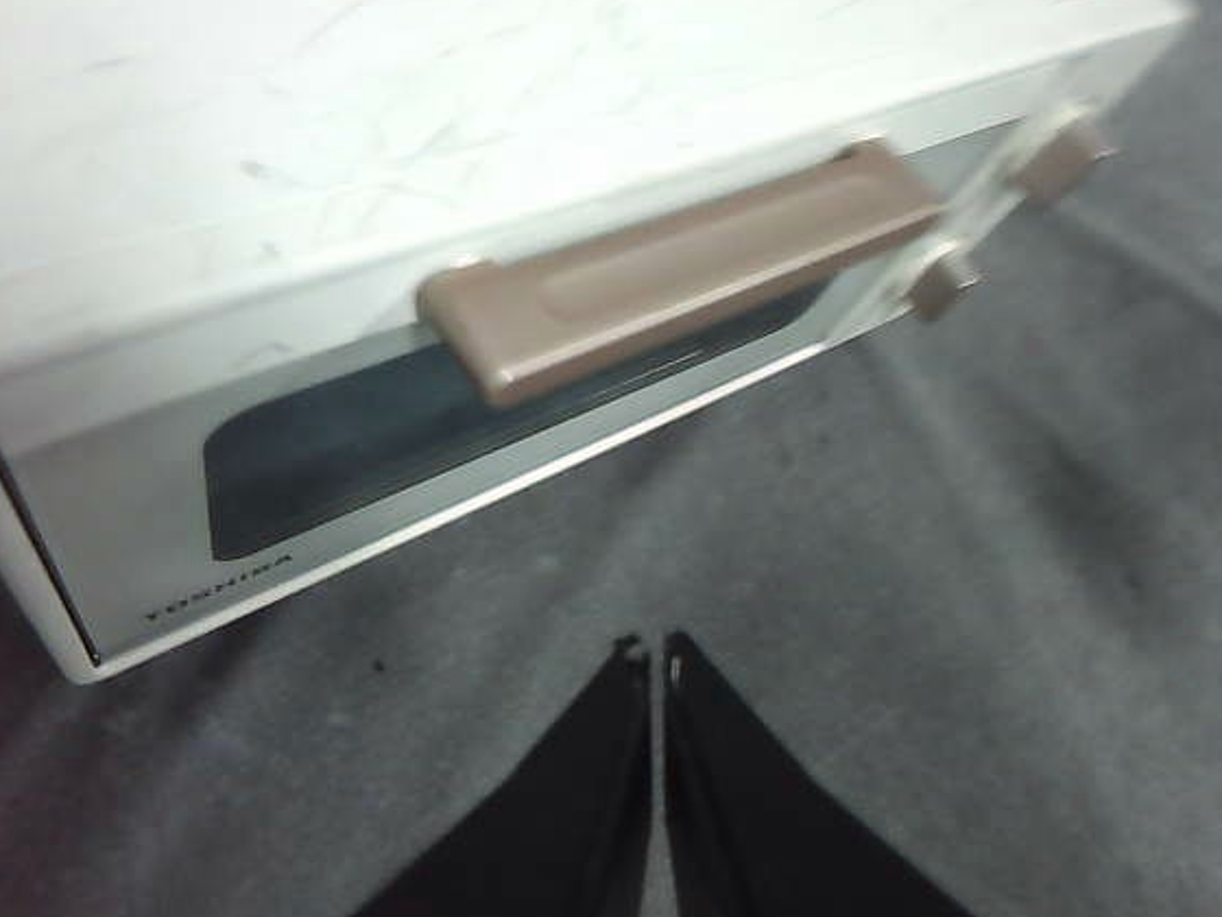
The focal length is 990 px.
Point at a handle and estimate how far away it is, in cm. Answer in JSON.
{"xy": [533, 326], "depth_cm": 19.1}
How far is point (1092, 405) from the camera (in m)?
0.529
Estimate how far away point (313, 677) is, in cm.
33.1
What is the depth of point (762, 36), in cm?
23.9
